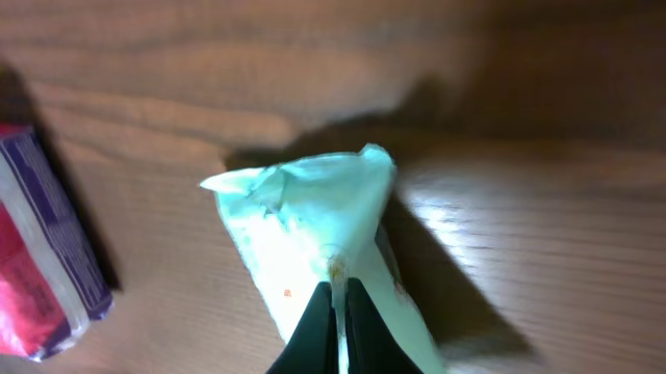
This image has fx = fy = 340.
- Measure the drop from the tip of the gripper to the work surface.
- 4.2 cm
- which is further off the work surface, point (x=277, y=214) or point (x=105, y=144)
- point (x=277, y=214)
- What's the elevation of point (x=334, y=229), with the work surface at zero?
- 2.6 cm
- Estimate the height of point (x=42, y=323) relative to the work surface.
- 4.3 cm
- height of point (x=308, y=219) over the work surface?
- 2.6 cm
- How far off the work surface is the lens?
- 10.9 cm
